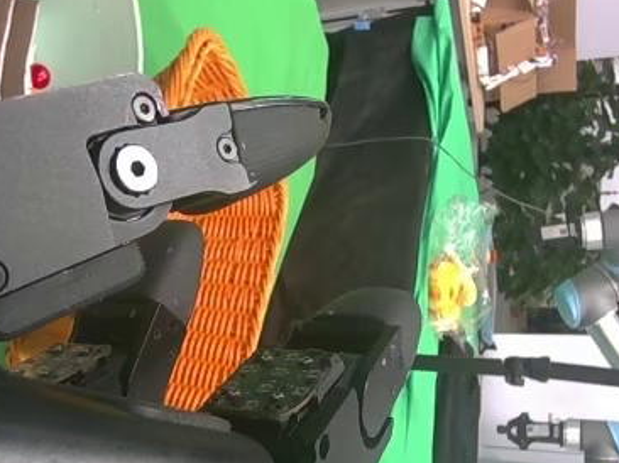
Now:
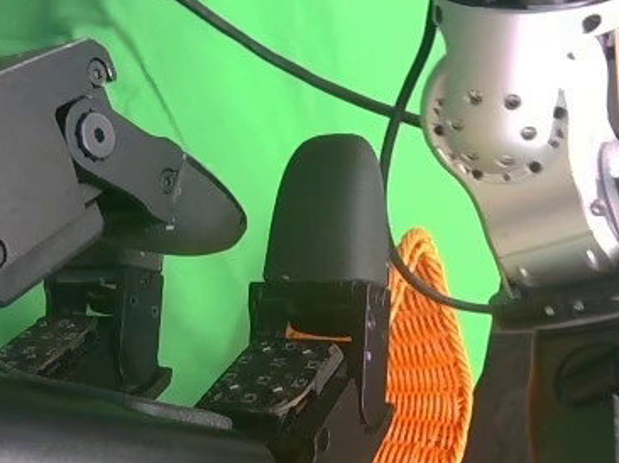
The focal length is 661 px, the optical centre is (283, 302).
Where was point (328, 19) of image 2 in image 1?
out of view
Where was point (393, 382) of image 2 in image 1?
hidden
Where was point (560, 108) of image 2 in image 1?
out of view
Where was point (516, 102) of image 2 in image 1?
out of view
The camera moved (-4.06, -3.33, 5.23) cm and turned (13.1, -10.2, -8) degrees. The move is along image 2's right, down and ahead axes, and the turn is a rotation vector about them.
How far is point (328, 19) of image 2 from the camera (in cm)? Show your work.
In image 1: out of view, so can't triangulate
Estimated depth ≈ 50.3 cm
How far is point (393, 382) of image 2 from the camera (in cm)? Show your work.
In image 1: hidden, so can't triangulate
Estimated depth ≈ 53.1 cm
